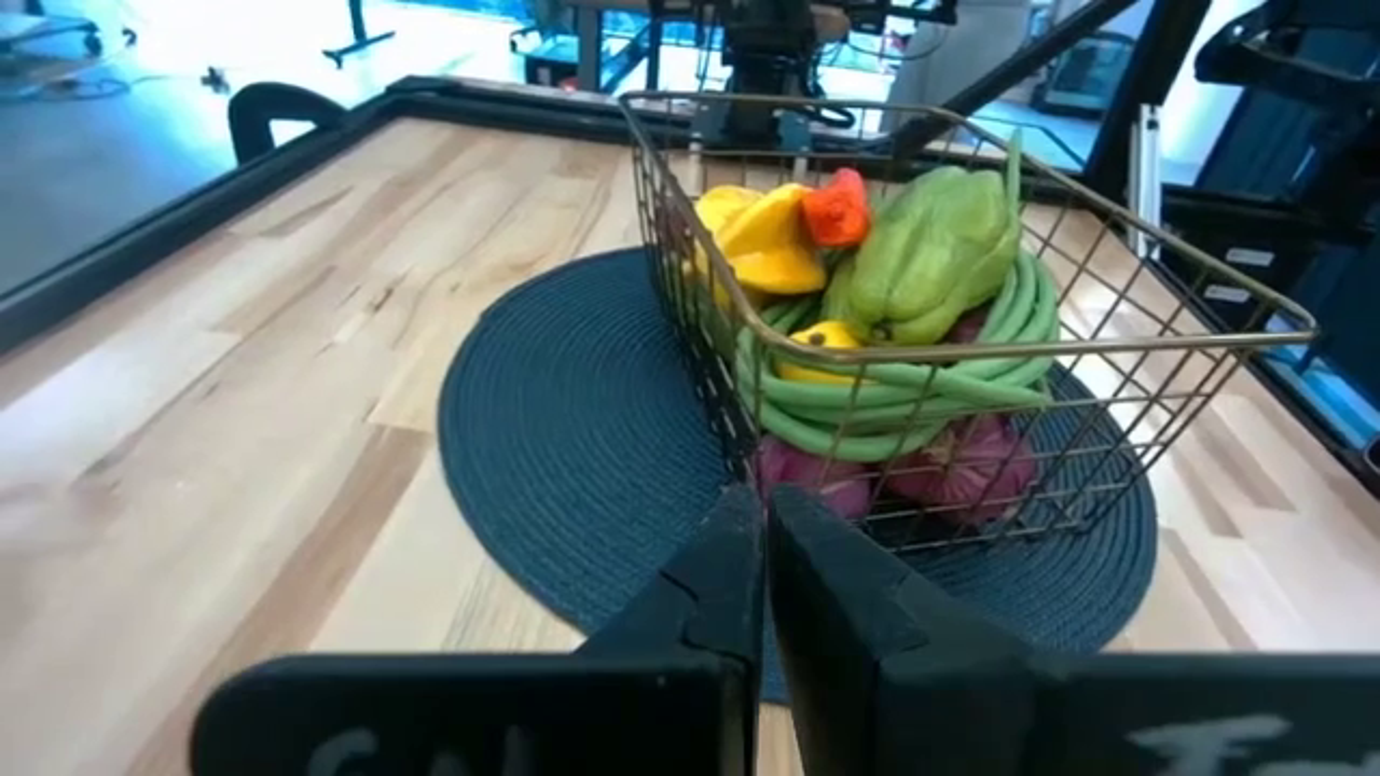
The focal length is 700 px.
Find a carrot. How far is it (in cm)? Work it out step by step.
Pixel: (835, 203)
Edge pixels: (806, 215), (867, 203)
Span in pixels = sqrt((867 - 806)^2 + (215 - 203)^2) = 62 px
True span: about 3.0 cm
Distance = focal length * true span / span in pixels = 700 * 3.0 / 62 = 33.9 cm
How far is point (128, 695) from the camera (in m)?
0.225
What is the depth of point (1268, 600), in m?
0.311
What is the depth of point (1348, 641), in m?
0.297
